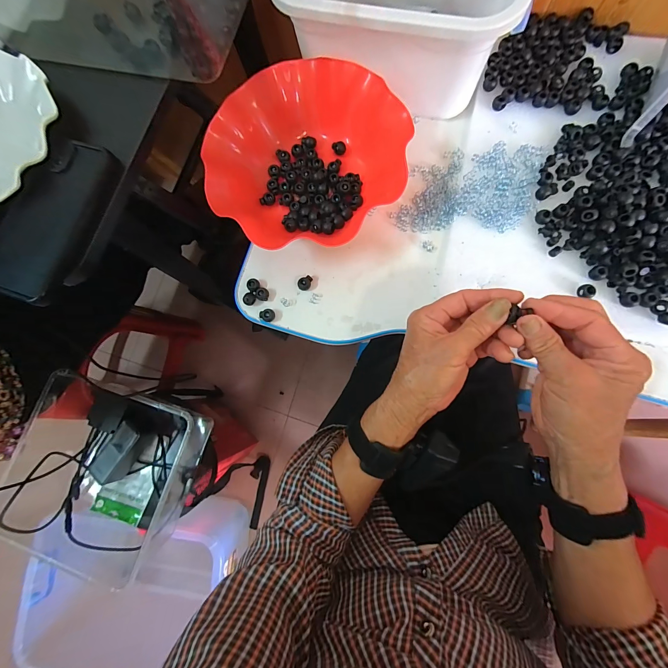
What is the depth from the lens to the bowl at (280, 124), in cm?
35.8
